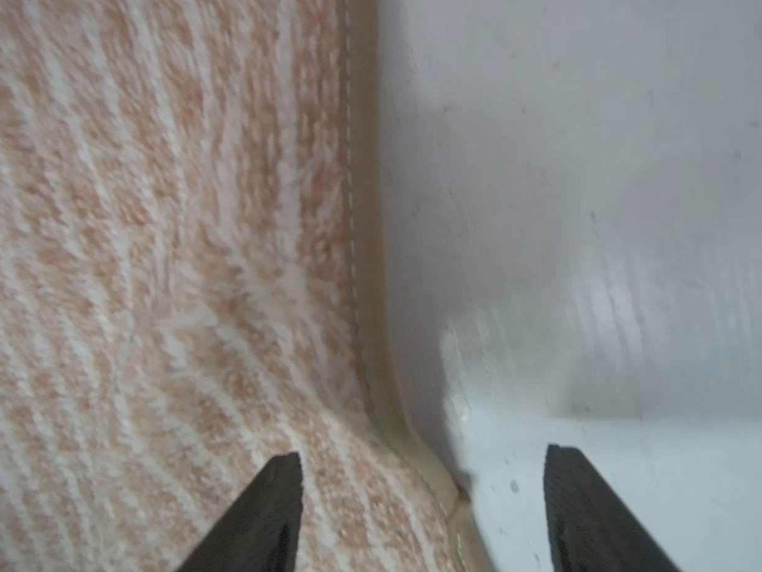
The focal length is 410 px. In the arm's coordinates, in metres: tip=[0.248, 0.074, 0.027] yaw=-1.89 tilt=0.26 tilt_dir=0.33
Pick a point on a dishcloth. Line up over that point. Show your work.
Dishcloth: pixel (58, 176)
Spot straight below the gripper: (412, 410)
Offset right in the picture ≈ -0.092 m
Offset up in the picture ≈ 0.057 m
Picture right, in the arm's axes = (cos(yaw), sin(yaw)) = (cos(-1.89), sin(-1.89)) = (-0.314, -0.949)
Picture up, in the arm's axes = (-sin(yaw), cos(yaw)) = (0.949, -0.314)
Move = offset right · picture right + offset up · picture up = -0.092 · (-0.314, -0.949) + 0.057 · (0.949, -0.314) = (0.083, 0.069) m
New position = tip + move = (0.248, 0.074) + (0.083, 0.069) = (0.331, 0.143) m
Distance to move = √(0.083² + 0.069²) = 0.108 m
Lined up before the move (within 0.02 m)? 0.108 ≥ 0.02, so no
